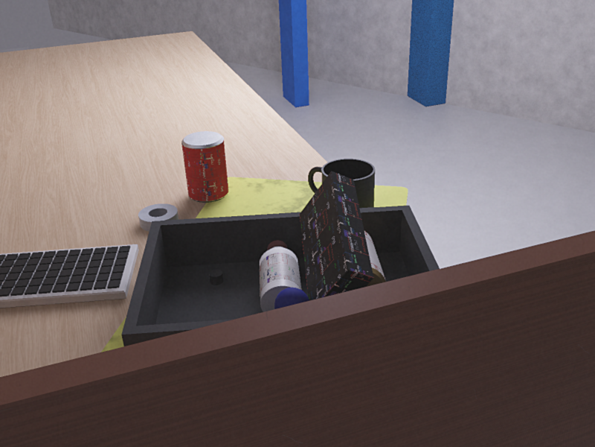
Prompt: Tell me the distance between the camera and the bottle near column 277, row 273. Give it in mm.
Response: About 833 mm.

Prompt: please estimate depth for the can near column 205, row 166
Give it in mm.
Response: About 1107 mm.

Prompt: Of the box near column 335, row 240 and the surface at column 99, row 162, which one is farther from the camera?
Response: The surface at column 99, row 162.

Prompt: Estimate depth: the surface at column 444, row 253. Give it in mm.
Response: About 2095 mm.

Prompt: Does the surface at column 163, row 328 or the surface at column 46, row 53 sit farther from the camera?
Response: The surface at column 46, row 53.

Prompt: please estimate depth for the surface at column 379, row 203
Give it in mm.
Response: About 1121 mm.

